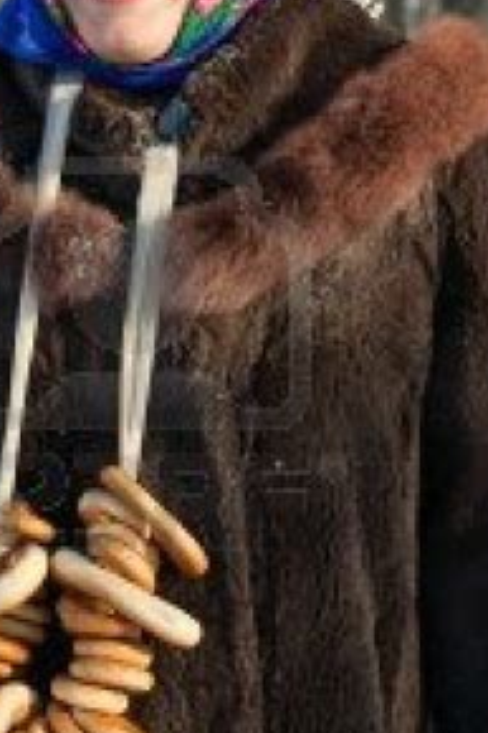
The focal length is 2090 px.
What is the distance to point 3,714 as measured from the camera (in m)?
1.71

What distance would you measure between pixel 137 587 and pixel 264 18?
0.51 meters

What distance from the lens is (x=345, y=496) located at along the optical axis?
5.85ft

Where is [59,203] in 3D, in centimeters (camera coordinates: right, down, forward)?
(-16, -14, 179)

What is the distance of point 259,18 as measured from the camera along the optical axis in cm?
184

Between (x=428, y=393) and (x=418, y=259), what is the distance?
4.6 inches

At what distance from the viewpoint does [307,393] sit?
1.78 m

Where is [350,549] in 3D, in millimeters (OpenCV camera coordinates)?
(90, 156, 1781)

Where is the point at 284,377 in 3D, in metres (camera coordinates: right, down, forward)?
(0.03, 0.01, 1.79)

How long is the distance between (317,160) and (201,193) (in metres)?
0.11

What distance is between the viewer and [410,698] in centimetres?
185

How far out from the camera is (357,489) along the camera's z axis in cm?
179

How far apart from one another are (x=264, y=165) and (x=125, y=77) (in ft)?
0.53

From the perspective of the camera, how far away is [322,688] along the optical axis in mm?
1776

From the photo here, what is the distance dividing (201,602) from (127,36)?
19.2 inches

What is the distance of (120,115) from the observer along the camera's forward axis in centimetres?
182

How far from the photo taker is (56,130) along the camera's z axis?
1.83 m

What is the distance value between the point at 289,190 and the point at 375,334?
0.48 ft
